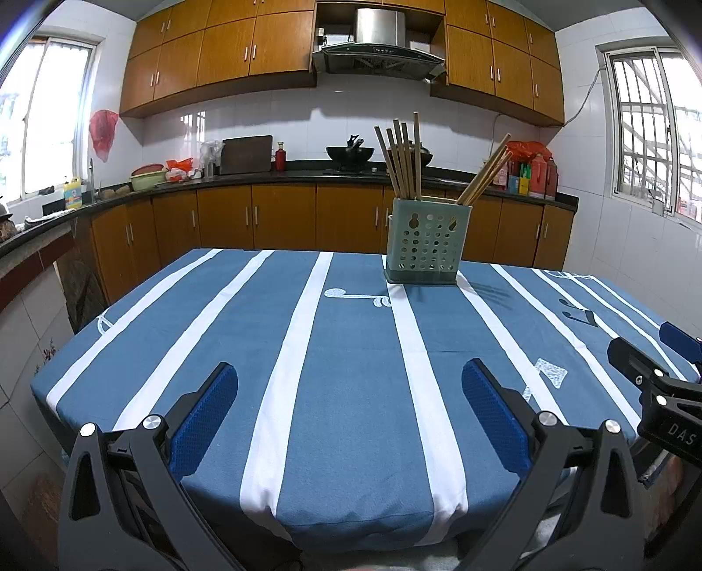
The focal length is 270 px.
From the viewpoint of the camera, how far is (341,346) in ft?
0.977

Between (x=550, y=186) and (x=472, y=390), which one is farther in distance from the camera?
(x=550, y=186)

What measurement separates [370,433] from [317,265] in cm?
36.8

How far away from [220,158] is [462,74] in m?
1.911

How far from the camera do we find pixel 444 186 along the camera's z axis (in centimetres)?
148.2

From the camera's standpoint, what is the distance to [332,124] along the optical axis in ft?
5.906

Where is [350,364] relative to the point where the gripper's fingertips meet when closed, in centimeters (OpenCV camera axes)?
(0.1, 4.6, 13.9)

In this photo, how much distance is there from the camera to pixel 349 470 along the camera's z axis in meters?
0.160

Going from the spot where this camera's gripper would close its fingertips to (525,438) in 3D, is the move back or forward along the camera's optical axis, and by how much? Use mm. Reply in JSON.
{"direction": "back", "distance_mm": 72}

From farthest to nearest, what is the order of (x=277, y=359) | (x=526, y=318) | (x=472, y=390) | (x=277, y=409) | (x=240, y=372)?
(x=526, y=318) → (x=277, y=359) → (x=240, y=372) → (x=277, y=409) → (x=472, y=390)

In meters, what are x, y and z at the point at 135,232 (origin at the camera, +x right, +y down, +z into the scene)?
(-1.349, -0.331, 1.289)

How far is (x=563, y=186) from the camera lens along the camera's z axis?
63.64 inches

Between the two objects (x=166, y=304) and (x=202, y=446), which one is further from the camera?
(x=166, y=304)

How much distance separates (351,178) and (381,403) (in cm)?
141.2

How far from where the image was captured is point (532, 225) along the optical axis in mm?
1577

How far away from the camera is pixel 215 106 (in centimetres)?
166.3

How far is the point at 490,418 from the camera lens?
8.2 cm

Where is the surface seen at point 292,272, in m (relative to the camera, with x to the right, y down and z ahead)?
(-0.104, -0.024, 0.486)

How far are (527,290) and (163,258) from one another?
2.024m

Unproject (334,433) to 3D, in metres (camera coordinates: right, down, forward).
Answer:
(-0.012, 0.117, 0.190)

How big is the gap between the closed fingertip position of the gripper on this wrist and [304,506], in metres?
0.112

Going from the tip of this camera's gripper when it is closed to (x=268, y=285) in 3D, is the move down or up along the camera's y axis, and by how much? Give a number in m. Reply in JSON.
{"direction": "up", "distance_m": 0.035}

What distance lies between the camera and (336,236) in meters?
1.588

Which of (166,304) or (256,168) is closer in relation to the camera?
(166,304)

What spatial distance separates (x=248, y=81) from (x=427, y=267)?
1881 millimetres

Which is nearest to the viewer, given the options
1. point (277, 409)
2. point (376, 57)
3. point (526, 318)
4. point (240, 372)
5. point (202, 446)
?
point (202, 446)

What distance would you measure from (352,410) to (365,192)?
1.427 metres
